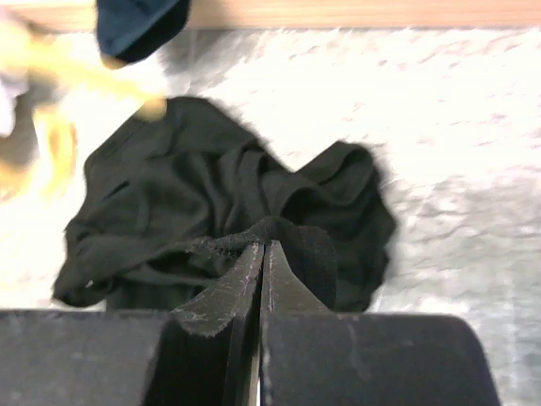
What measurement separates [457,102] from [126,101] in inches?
12.25

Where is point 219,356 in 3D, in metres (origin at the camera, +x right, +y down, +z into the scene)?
(-0.007, 0.020, 0.048)

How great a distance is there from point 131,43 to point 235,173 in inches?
5.23

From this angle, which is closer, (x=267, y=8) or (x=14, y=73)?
(x=267, y=8)

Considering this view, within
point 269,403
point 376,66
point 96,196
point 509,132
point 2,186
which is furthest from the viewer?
point 2,186

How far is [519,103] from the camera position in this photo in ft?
0.912

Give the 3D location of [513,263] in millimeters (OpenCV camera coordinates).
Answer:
(179, 45, 265)

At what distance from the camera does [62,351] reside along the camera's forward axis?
3.2 cm

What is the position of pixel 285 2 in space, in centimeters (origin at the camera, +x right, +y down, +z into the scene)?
(1.3, -16.6, 30.4)

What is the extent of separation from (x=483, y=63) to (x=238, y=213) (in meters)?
0.229

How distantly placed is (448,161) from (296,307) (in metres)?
0.252

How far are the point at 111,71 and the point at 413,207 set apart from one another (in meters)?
0.330

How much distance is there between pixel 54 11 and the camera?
0.377m

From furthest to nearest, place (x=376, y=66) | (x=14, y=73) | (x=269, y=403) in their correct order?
(x=14, y=73)
(x=376, y=66)
(x=269, y=403)

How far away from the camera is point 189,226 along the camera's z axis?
0.299 metres

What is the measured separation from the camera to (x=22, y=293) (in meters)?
0.383

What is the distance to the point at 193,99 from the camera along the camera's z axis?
33.8 centimetres

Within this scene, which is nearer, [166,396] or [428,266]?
[166,396]

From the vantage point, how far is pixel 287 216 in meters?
0.274

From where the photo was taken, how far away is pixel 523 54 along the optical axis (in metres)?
0.282

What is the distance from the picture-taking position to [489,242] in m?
0.271

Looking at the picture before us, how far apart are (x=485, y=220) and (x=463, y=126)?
0.076 meters
